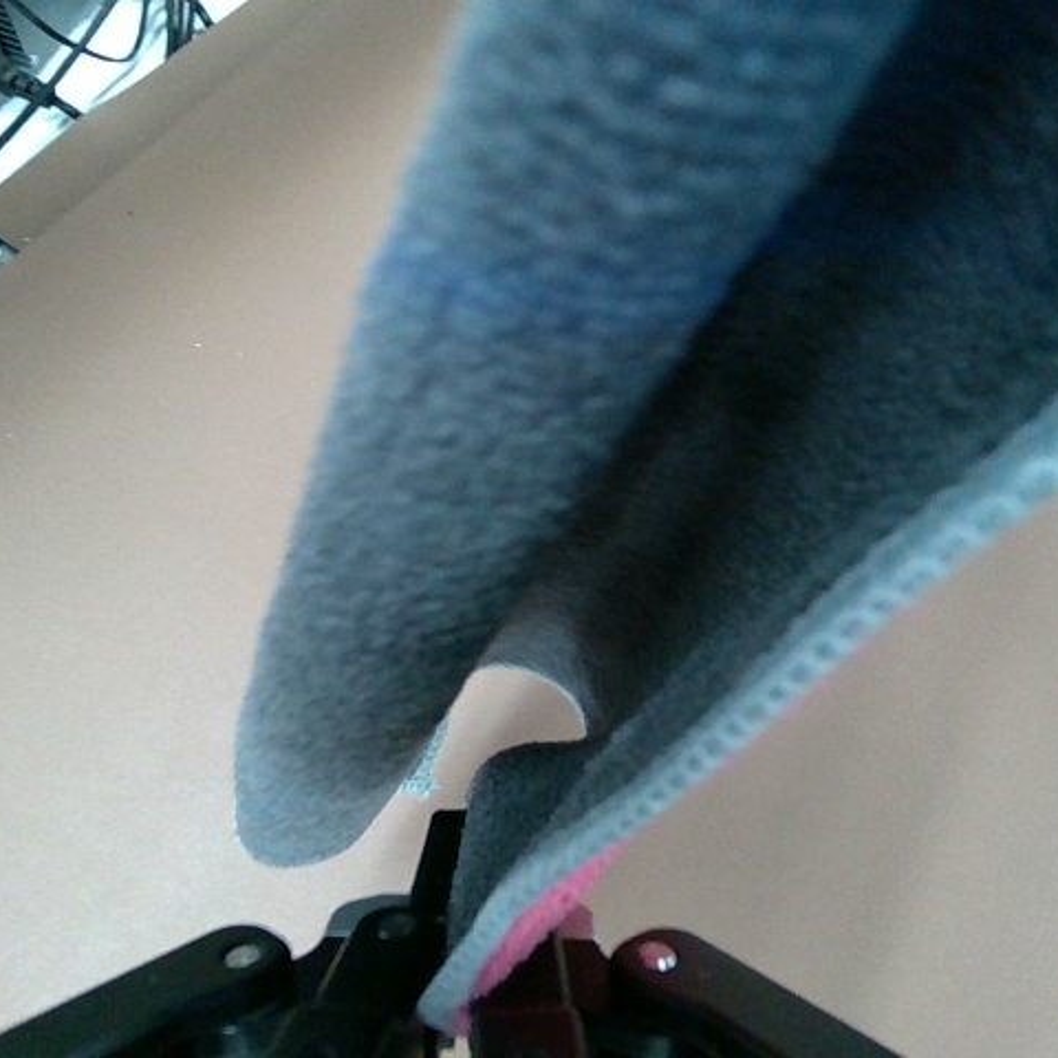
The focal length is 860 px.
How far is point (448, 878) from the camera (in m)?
0.14
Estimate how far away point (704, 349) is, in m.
0.10
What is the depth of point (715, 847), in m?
0.42
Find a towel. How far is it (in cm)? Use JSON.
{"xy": [699, 397], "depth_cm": 11.0}
